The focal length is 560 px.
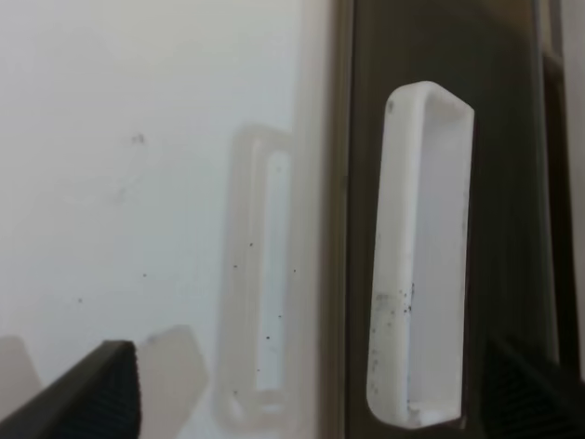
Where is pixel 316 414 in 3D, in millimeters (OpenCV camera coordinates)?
(9, 74, 214)

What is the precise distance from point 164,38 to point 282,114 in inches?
2.13

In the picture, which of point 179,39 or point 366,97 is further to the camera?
point 366,97

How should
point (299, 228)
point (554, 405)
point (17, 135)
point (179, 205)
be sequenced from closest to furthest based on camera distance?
1. point (554, 405)
2. point (17, 135)
3. point (179, 205)
4. point (299, 228)

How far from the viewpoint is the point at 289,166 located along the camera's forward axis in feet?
0.72

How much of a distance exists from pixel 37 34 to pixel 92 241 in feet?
0.19

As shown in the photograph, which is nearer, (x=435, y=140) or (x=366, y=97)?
(x=435, y=140)

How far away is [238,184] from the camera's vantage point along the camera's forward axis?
20.0 cm

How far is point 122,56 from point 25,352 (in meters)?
0.09

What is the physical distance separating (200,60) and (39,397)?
0.13m

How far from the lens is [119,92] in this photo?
0.563 ft

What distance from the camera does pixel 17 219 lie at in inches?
5.80

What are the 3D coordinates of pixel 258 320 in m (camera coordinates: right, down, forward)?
(-0.012, 0.036, 0.199)

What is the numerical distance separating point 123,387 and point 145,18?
0.12 metres

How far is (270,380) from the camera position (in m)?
0.20

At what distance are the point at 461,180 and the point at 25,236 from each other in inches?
5.19

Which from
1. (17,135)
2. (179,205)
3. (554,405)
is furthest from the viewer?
(179,205)

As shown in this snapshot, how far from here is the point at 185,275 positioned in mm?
181

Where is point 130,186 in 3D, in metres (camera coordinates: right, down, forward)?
(-0.049, -0.010, 0.171)

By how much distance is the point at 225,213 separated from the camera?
0.638ft

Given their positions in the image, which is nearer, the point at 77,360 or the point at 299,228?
the point at 77,360

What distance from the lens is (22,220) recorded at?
148 millimetres

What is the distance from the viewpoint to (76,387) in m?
0.10
